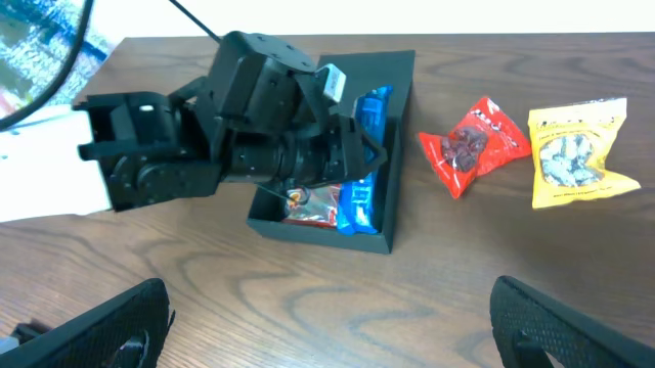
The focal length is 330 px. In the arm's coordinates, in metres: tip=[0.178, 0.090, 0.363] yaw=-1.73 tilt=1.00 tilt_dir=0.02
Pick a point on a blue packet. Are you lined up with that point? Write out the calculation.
Blue packet: at (355, 197)
Where the gripper would land if it went straight down: (407, 364)
Error right in the image ≈ -0.029 m
Error up in the image ≈ 0.159 m
Image right, in the arm's axes = (cos(yaw), sin(yaw)) = (cos(-1.73), sin(-1.73)) = (-0.159, -0.987)
Image up, in the arm's axes = (-sin(yaw), cos(yaw)) = (0.987, -0.159)
Move = error right · image right + error up · image up = -0.029 · (-0.159, -0.987) + 0.159 · (0.987, -0.159) = (0.162, 0.003) m
Goal = tip + move = (0.178, 0.090) + (0.162, 0.003) = (0.340, 0.093) m
Distance to move = √(0.162² + 0.003²) = 0.162 m
Lined up (within 0.02 m)? 0.162 ≥ 0.02, so no
